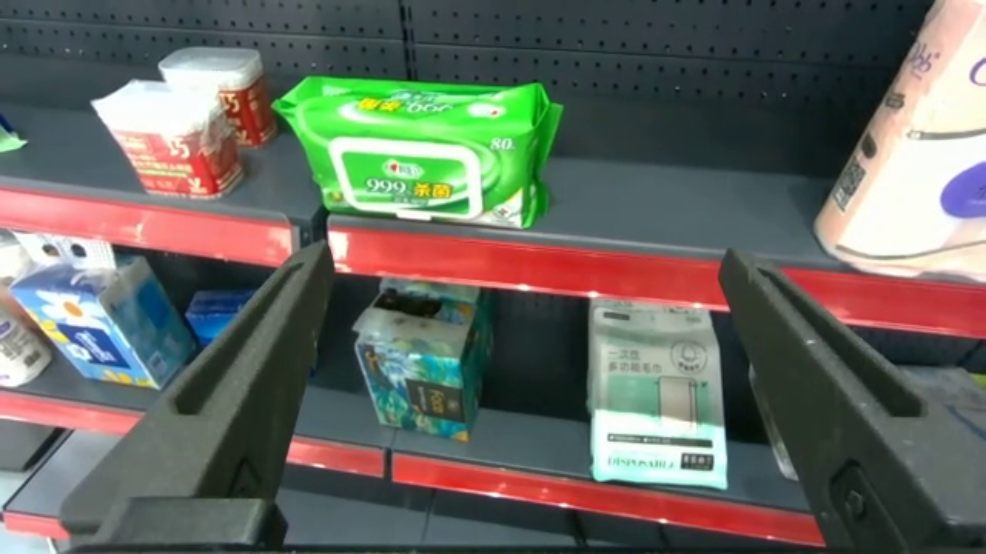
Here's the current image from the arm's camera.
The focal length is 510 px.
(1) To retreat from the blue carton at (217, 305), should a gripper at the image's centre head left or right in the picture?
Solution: right
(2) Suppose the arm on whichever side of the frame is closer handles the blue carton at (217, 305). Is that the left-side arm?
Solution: yes
